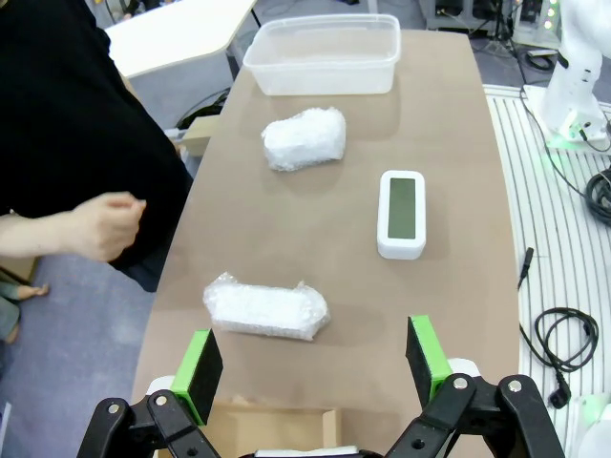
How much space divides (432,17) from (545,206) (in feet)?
6.867

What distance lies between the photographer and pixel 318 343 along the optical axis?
0.485m

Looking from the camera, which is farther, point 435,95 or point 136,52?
point 136,52

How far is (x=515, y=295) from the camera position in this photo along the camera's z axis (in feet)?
1.504

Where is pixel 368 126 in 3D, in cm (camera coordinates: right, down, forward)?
(11.7, -21.4, 65.7)

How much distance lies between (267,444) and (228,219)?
383mm

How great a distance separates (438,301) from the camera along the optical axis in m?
0.481

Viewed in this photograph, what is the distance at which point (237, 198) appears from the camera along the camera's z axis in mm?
632

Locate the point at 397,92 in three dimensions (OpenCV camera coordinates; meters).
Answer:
(0.191, -0.307, 0.689)

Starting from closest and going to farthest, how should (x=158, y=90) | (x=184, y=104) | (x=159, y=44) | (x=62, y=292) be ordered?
1. (x=159, y=44)
2. (x=62, y=292)
3. (x=184, y=104)
4. (x=158, y=90)

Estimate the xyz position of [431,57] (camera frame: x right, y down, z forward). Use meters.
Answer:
(0.299, -0.430, 0.732)

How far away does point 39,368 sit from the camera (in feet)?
5.147

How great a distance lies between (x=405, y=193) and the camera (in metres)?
0.521

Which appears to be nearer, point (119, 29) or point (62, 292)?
point (119, 29)

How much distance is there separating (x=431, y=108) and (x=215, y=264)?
0.523 m

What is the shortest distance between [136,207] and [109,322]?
158.3cm

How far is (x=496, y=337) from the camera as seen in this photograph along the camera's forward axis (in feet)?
1.436

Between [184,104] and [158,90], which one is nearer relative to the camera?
[184,104]

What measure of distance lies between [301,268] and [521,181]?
0.548 m

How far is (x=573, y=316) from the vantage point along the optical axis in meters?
0.527

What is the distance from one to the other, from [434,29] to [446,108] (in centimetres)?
206.1

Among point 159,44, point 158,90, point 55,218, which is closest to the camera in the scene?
point 55,218

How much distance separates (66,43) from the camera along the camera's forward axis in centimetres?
40.1
